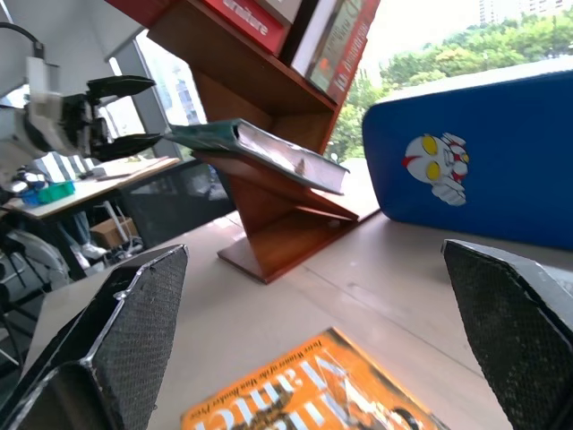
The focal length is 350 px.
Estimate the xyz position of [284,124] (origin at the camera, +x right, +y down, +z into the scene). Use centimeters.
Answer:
(0.5, -14.5, 55.9)

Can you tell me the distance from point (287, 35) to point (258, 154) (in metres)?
0.171

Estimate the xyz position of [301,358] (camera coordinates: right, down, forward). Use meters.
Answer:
(0.016, 0.118, 0.287)

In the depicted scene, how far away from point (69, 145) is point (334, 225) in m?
0.385

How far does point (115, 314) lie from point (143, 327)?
11mm

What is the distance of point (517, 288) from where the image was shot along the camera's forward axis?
6.9 cm

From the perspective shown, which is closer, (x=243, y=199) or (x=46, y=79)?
(x=46, y=79)

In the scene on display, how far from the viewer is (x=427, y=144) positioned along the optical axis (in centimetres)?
39.5

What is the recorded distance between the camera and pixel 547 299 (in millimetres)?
64

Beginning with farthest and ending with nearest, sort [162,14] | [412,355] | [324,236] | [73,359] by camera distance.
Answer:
[324,236] > [162,14] > [412,355] > [73,359]

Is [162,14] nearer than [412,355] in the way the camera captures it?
No

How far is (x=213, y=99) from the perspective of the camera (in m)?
0.521

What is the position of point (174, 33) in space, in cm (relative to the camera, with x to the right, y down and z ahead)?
(-12.7, -21.5, 41.1)

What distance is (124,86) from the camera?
450 mm

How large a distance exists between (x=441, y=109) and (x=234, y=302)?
317 millimetres

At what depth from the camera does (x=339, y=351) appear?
0.930 feet

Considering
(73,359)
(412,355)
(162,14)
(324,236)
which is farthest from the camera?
(324,236)

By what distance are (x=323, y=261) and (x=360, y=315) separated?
0.125 m

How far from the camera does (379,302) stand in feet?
1.136

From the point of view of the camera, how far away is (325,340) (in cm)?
30.0

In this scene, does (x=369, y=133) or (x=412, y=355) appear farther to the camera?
(x=369, y=133)

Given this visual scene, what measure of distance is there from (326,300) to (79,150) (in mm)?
380

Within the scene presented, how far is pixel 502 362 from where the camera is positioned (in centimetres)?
7.3
